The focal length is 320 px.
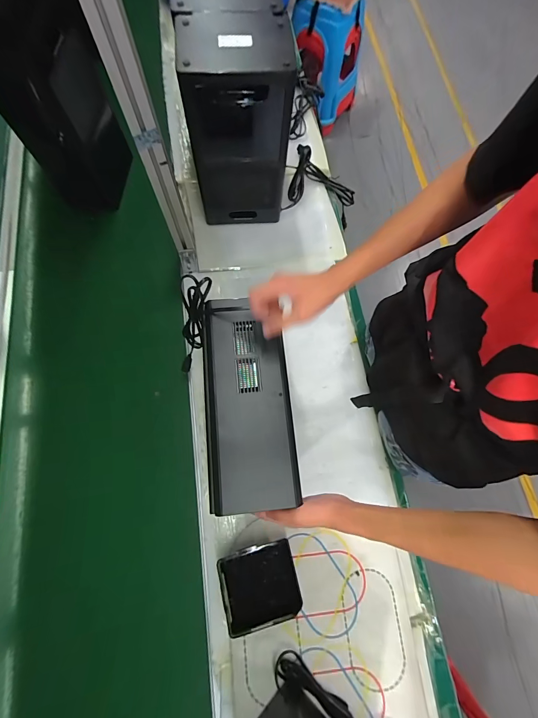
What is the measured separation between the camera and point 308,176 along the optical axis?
878mm

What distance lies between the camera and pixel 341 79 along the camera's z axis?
5.852 ft

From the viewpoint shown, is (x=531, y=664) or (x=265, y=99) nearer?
(x=265, y=99)

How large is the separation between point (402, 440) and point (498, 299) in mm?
288

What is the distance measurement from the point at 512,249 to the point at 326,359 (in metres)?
0.50

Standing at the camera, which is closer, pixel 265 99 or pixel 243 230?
pixel 265 99

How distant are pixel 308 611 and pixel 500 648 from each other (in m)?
1.49

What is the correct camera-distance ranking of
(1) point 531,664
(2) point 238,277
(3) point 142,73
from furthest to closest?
(1) point 531,664
(2) point 238,277
(3) point 142,73

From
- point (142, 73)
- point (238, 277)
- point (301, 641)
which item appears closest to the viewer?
point (142, 73)

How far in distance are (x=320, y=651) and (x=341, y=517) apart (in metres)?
0.34

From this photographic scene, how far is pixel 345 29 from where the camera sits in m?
1.54

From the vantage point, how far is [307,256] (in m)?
0.84

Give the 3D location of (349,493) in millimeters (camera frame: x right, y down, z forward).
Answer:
(163, 272, 644)

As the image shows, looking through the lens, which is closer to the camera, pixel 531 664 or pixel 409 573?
pixel 409 573

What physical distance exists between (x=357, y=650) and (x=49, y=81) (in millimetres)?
1176

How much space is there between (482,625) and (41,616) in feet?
5.92

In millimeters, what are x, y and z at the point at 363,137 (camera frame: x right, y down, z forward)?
(581, -1360, 1947)

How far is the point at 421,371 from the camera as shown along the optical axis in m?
0.42

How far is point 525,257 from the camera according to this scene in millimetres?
255

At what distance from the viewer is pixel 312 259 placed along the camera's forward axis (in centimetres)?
83.6

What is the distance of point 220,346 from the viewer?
1.852 feet

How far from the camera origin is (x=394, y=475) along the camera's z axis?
68.0 centimetres

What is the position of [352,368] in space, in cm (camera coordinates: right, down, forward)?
(19.4, 2.1, 73.9)
